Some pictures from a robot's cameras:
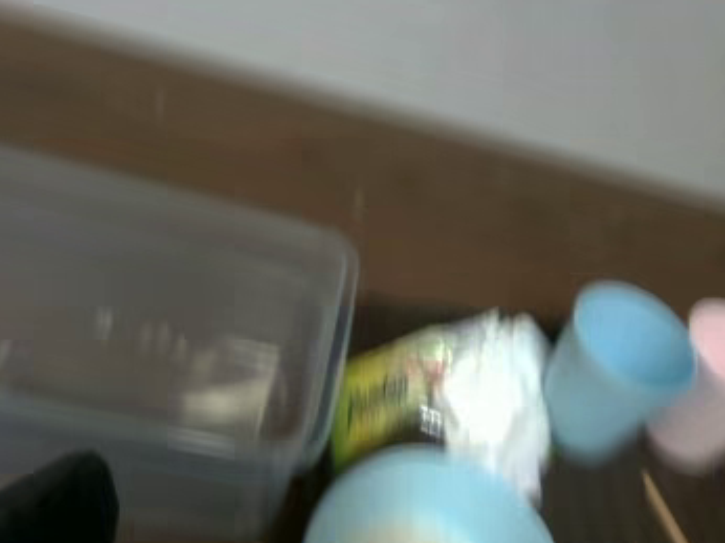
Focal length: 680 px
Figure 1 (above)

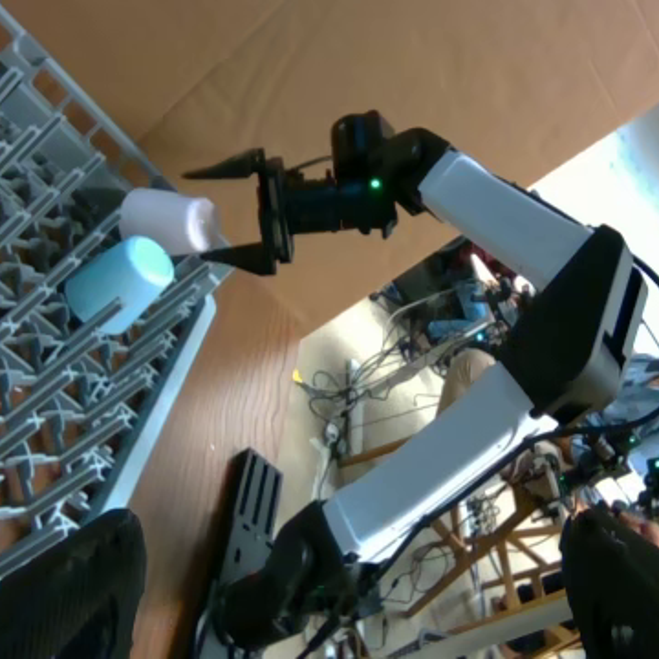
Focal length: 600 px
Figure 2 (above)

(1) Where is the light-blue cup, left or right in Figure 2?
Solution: left
